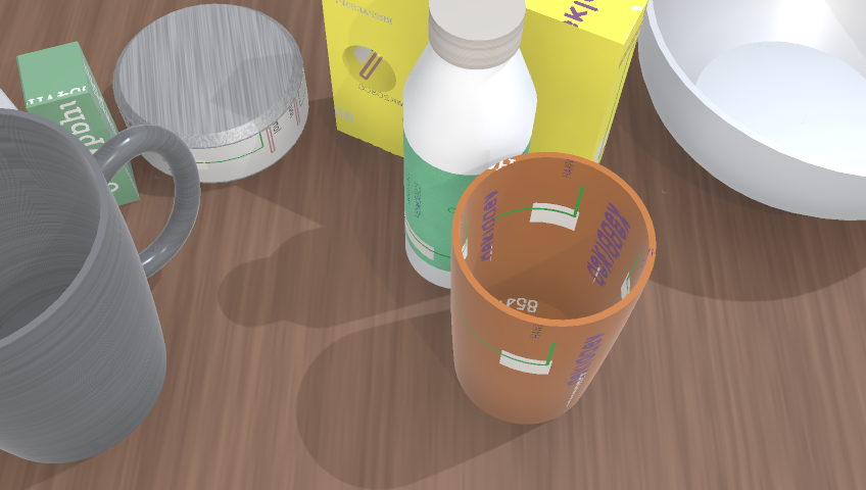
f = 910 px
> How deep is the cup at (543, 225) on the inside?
Roughly 9.5 cm
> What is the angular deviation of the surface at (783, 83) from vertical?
Roughly 90 degrees
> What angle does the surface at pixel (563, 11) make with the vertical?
Roughly 90 degrees
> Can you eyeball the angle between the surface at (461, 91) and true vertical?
Roughly 20 degrees
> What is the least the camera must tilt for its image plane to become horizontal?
Roughly 31 degrees
